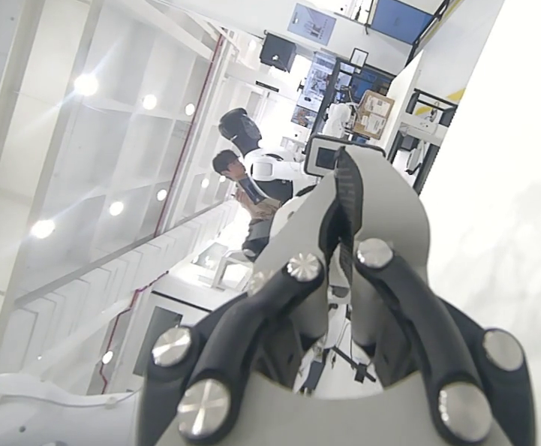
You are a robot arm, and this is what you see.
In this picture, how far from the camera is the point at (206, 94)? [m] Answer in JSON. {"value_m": 6.03}
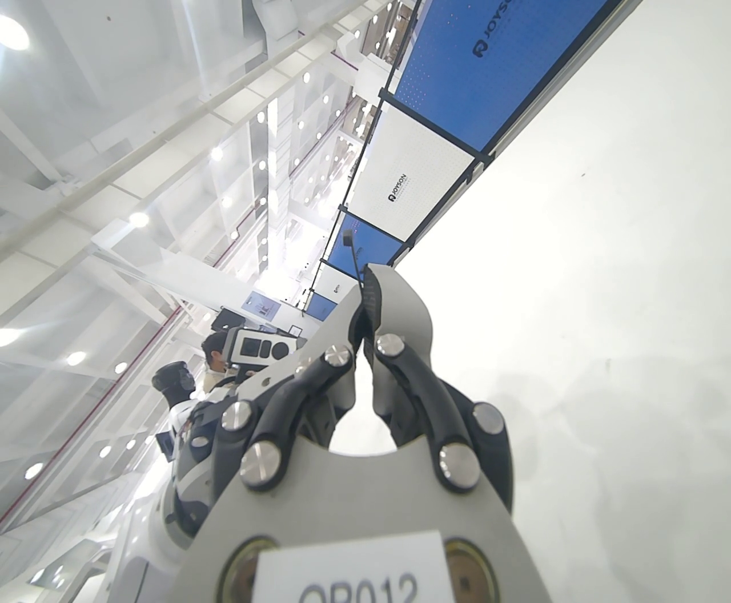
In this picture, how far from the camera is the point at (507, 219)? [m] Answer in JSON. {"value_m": 0.31}
